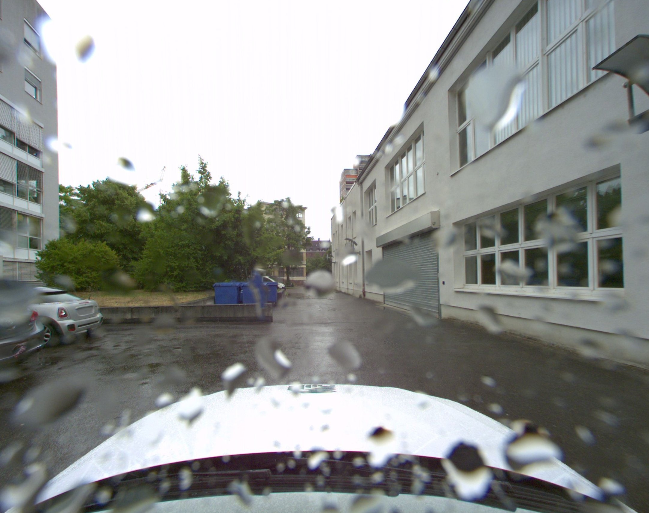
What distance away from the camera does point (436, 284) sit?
1069 cm

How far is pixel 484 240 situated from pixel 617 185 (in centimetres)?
590

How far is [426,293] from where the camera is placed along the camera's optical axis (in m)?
11.5

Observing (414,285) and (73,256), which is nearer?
(414,285)

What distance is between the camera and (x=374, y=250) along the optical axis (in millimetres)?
18654

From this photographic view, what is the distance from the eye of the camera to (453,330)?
7607 millimetres

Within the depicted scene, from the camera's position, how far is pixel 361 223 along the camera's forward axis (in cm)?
2160

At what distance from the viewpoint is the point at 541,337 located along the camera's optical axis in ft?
20.7

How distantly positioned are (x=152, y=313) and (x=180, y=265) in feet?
26.7

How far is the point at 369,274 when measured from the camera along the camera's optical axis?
20804 mm

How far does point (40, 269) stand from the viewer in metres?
15.4

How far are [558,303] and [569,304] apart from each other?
0.23 m

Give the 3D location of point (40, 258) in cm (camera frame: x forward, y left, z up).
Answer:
(1861, 1931, -13)

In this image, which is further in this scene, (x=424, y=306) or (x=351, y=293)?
(x=351, y=293)

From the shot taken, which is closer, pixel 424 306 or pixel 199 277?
pixel 424 306

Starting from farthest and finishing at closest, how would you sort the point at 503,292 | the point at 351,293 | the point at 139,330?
the point at 351,293, the point at 139,330, the point at 503,292

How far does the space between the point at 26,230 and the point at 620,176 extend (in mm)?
26923

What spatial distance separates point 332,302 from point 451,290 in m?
9.59

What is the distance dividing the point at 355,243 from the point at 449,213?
1234 centimetres

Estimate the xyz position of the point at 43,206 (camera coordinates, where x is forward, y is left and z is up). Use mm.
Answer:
(19099, 19384, 3398)

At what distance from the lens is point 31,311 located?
14.6 ft

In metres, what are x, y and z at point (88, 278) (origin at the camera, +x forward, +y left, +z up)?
(15.95, 13.70, -1.25)

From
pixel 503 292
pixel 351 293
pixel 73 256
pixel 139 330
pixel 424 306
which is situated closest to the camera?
pixel 503 292
